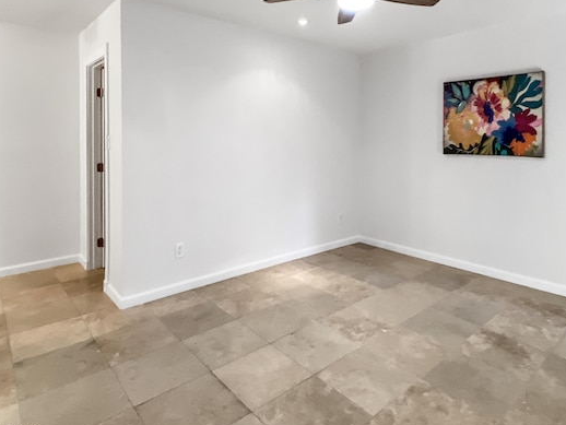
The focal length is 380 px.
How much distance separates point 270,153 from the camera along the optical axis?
4120 mm

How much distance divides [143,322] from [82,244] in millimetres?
1952

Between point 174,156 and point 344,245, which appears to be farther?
point 344,245

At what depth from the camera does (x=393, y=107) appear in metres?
4.60

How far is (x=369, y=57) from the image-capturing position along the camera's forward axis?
4.79m

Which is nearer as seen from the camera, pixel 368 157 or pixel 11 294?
pixel 11 294

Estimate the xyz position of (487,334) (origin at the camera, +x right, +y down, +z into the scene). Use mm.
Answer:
(1484, 882, 2726)

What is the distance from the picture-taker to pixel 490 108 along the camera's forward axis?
3.65m

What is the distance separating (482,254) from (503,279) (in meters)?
0.31

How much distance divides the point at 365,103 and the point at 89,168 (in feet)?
11.1

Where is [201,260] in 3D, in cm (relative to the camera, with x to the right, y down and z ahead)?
(-77, 45, 370)

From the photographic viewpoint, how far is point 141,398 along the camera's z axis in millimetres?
2135

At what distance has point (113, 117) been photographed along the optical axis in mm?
3247

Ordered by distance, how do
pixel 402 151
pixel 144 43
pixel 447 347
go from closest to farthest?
pixel 447 347 → pixel 144 43 → pixel 402 151

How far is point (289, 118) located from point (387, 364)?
2.79 metres

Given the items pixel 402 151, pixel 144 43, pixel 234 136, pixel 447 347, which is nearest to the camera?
pixel 447 347

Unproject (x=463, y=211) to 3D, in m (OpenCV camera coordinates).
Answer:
(1.98, -0.02, 4.07)

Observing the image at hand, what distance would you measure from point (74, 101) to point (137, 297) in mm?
2411

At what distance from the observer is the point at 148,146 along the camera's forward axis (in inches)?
128

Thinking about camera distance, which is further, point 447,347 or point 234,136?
point 234,136

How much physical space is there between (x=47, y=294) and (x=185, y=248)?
129 cm

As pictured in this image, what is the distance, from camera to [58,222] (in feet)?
14.3

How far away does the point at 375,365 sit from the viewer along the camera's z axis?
240 cm
